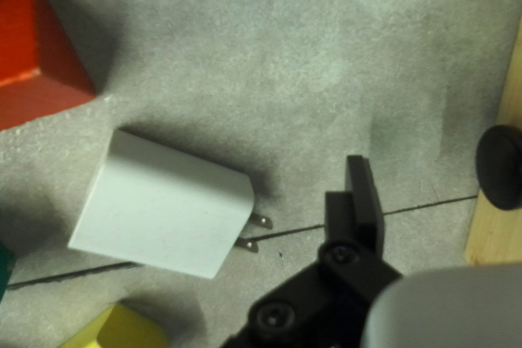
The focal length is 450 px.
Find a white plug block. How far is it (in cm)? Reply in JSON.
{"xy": [166, 204], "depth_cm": 15.0}
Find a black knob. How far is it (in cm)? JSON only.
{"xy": [506, 167], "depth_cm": 16.5}
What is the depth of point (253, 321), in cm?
9.5
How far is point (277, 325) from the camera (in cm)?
9.4
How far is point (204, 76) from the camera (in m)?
0.16
